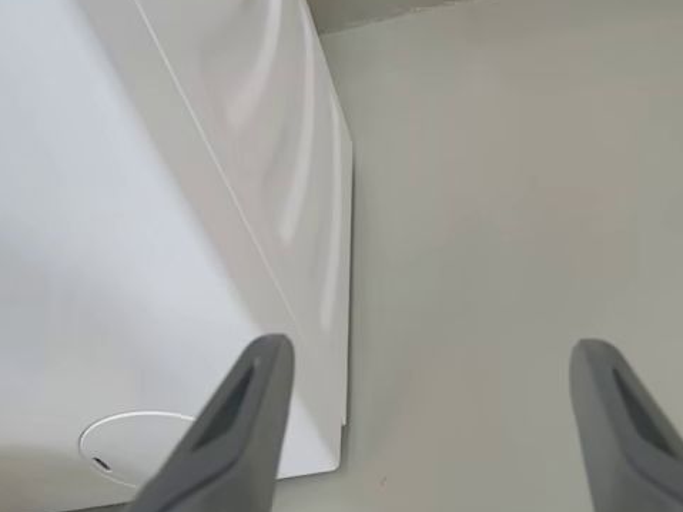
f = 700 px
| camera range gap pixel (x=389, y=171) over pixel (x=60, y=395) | 31.8 cm |
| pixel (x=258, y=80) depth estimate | 44.9 cm |
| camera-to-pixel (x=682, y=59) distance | 73.9 cm |
